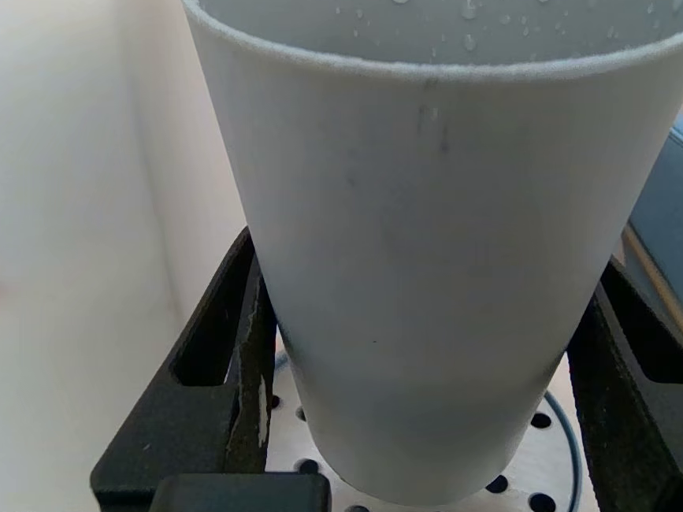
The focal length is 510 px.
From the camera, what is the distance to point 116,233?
0.138m

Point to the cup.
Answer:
(444, 224)

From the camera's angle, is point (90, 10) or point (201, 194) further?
point (201, 194)

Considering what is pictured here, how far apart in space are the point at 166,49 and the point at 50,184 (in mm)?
47

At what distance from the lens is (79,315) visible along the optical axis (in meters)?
0.140

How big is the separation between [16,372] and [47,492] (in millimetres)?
45

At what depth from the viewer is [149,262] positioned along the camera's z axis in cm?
14.7

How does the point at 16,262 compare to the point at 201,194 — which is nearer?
the point at 16,262

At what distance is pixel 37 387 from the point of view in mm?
142

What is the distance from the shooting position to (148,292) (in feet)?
0.491

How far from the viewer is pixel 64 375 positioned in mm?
144

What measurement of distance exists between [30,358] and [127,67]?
0.079 meters

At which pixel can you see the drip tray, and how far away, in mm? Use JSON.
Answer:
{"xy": [559, 454], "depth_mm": 180}

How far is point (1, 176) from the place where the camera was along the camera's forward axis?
0.389 feet

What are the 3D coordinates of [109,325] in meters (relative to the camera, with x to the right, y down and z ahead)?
(-0.064, 0.019, 0.145)

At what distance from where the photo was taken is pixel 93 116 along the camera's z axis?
126 millimetres

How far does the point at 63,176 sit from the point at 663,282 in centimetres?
69.5

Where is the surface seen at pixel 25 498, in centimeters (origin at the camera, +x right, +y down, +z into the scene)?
(-9.3, 7.1, 15.5)
